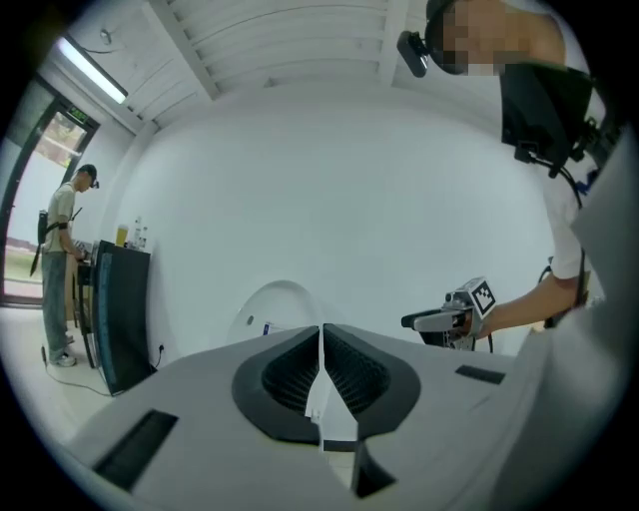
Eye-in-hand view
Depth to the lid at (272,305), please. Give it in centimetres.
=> 58.1 cm
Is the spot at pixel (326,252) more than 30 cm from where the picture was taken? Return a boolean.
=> true
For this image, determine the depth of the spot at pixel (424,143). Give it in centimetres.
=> 74.0 cm
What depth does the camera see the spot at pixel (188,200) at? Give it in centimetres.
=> 82.0 cm
